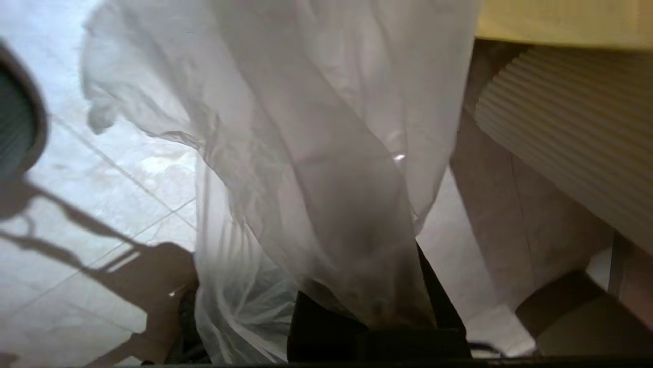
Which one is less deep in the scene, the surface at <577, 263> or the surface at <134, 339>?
The surface at <134, 339>
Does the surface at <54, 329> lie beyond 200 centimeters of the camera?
No
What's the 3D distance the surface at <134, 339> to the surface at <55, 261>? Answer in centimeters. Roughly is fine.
28 centimeters
